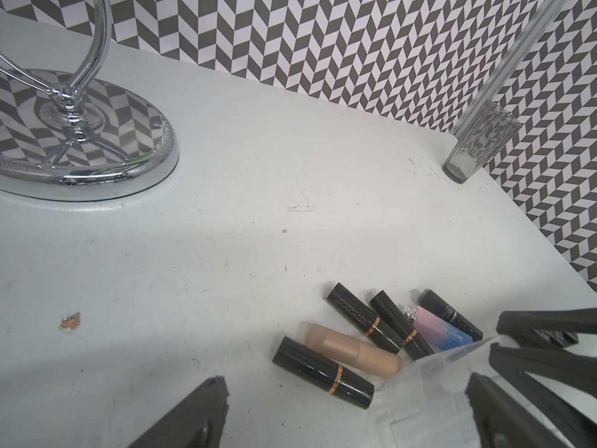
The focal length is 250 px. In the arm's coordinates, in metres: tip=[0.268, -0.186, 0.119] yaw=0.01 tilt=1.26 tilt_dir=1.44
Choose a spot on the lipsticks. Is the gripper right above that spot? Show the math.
Lipsticks: at (352, 349)
Going straight down, the gripper lands at: (271, 433)
Error right in the picture ≈ 0.058 m
Error up in the picture ≈ 0.056 m
Picture right, in the arm's axes = (cos(yaw), sin(yaw)) = (cos(0.01), sin(0.01)) = (1.000, 0.010)
Picture up, in the arm's axes = (-sin(yaw), cos(yaw)) = (-0.010, 1.000)
Move = error right × picture right + error up × picture up = 0.058 × (1.000, 0.010) + 0.056 × (-0.010, 1.000) = (0.057, 0.057) m
Goal = tip + move = (0.268, -0.186) + (0.057, 0.057) = (0.325, -0.129) m
Distance to move = √(0.057² + 0.057²) = 0.081 m
Lined up (within 0.02 m)? 0.081 ≥ 0.02, so no
